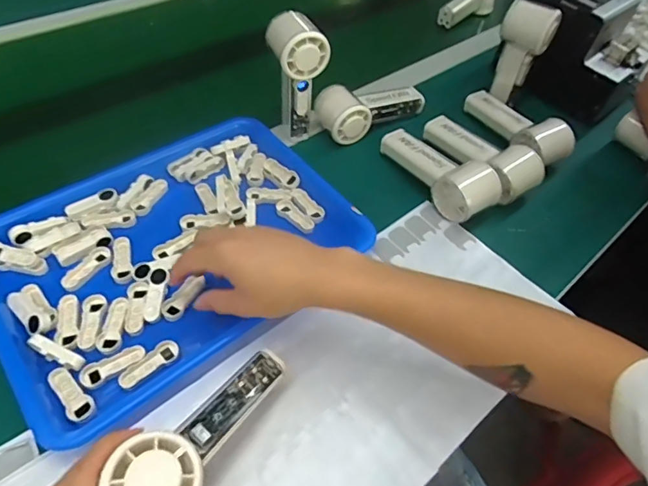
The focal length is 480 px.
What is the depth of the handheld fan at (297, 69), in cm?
57.8
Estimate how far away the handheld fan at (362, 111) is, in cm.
64.7
